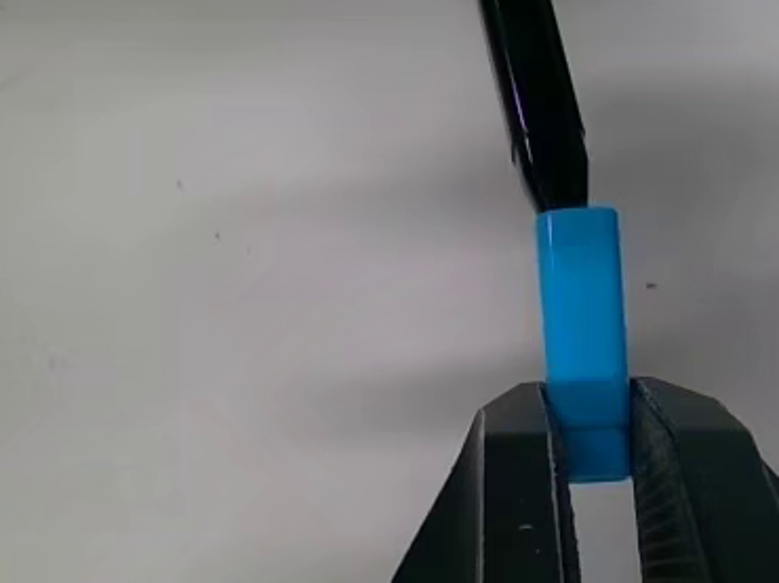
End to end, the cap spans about 3.3 cm.
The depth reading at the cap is 9.9 cm.
